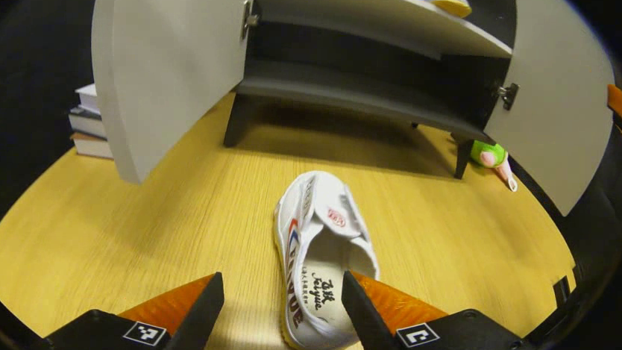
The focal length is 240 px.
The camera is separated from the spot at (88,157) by 27.8 centimeters.
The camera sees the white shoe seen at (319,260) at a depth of 20.4 centimeters.
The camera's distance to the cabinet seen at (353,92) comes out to 35.7 centimeters.
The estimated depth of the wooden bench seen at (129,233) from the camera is 20.4 centimeters.
